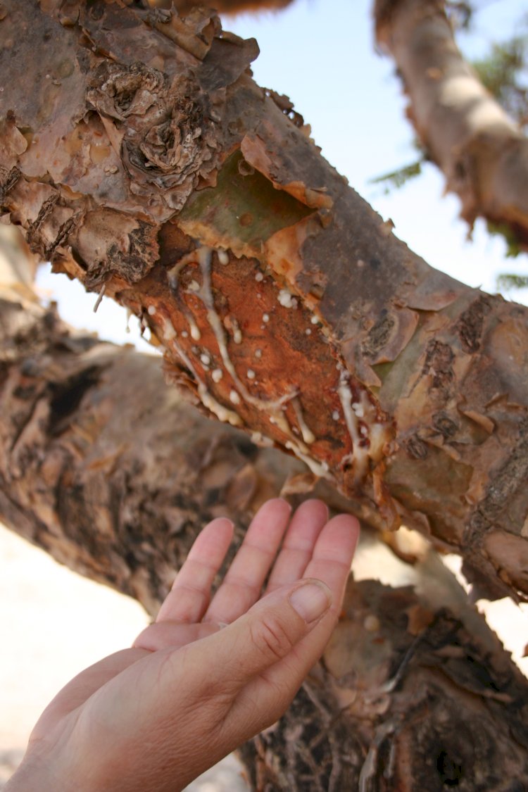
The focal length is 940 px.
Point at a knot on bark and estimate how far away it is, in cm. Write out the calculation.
Location: (158, 128)
Endpoints: (116, 63), (194, 187)
Span in the image = √((194 - 116)² + (187 - 63)²) = 146 px
True span ≈ 7.0 cm
Distance = focal length · true span / span in the image = 940 · 7.0 / 146 = 45.1 cm
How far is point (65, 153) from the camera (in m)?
0.469
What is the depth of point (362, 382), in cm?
48.6
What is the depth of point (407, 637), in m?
0.548
